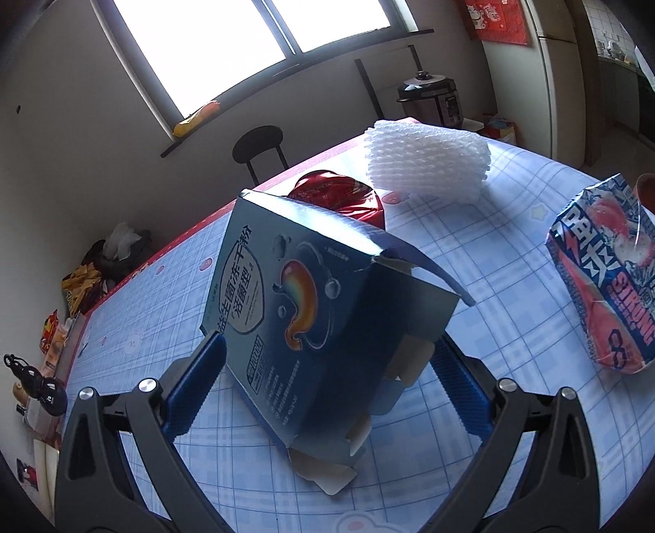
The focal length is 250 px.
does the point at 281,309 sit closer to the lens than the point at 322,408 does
no
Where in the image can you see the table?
512,213
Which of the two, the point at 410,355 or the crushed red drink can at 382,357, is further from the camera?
not in the image
